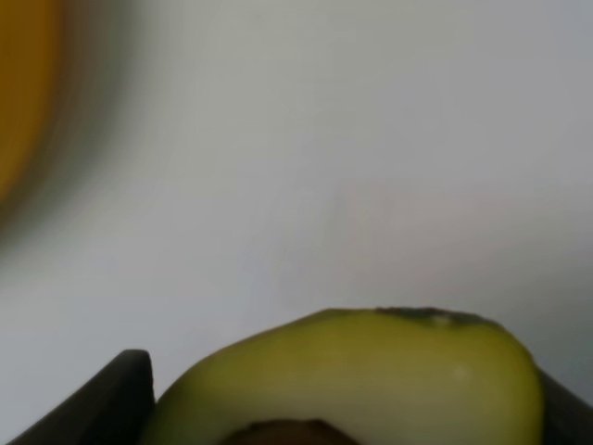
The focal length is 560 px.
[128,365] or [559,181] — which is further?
[559,181]

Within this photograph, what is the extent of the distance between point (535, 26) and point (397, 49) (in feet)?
0.107

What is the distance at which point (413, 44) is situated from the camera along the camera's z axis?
0.142 metres

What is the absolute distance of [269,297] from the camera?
0.567 ft

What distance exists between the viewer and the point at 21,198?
179mm

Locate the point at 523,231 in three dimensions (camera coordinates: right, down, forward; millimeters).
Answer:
(62, 1, 151)

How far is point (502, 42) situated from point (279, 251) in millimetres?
82

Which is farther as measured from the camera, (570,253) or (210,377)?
(570,253)

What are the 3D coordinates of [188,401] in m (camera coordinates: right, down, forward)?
(-0.017, 0.028, 0.089)

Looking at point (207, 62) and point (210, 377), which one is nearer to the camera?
point (210, 377)

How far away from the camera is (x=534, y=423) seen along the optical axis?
0.085 metres

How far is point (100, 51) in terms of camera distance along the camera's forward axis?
0.521 ft

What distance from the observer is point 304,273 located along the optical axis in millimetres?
168

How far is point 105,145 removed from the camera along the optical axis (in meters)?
0.168

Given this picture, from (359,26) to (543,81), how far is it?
0.155 ft

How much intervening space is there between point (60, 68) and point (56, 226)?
0.050 metres

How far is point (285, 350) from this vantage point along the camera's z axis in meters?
0.088
